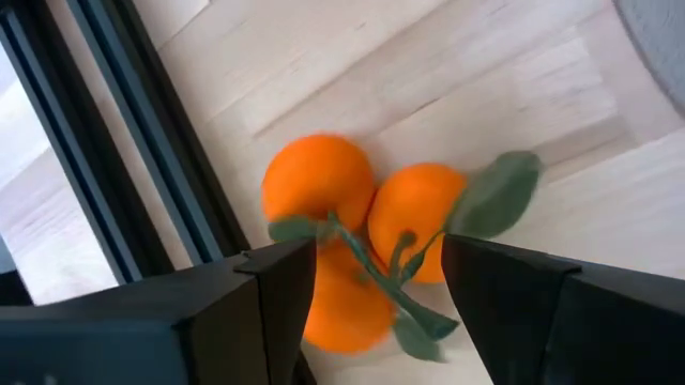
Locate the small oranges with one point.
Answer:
(364, 251)

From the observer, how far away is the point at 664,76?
114 millimetres

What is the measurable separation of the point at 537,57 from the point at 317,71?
0.276 feet

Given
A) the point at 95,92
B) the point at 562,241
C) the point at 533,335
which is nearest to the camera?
the point at 533,335

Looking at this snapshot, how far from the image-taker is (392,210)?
5.21 inches

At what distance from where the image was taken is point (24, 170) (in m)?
0.21

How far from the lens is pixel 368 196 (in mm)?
142

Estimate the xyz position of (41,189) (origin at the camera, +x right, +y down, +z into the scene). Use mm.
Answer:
(-183, -2, 205)

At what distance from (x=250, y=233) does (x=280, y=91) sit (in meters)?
0.07

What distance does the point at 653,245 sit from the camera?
118 millimetres

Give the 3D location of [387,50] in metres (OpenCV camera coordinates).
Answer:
(0.017, -0.057, 0.138)

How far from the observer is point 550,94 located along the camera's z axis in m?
0.12

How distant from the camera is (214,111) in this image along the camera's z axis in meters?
0.16

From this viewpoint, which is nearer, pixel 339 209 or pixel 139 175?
pixel 339 209

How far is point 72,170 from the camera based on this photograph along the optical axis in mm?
182

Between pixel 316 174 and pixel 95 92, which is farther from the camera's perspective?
pixel 95 92

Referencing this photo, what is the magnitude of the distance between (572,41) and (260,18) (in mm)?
123

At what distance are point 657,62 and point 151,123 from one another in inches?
8.09
